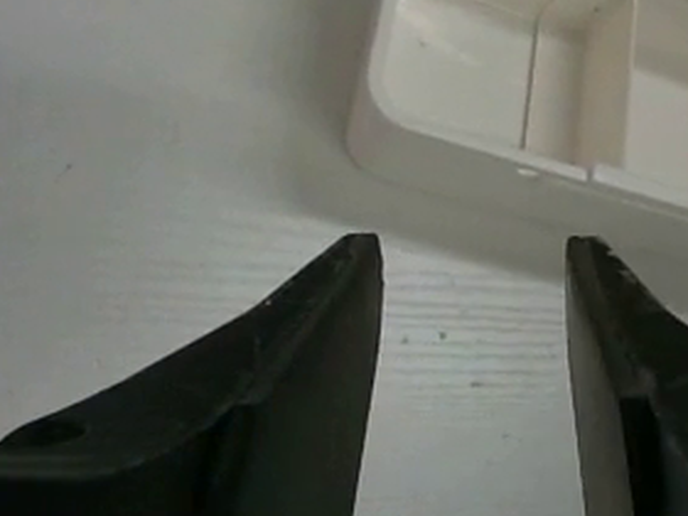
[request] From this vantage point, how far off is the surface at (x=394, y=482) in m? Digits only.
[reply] 0.32
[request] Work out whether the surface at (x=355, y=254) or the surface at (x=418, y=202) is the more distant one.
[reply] surface at (x=418, y=202)
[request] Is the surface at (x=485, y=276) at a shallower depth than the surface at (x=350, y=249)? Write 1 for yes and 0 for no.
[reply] 0
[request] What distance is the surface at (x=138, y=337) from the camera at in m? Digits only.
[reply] 0.31
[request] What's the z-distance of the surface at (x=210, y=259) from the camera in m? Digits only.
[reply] 0.32
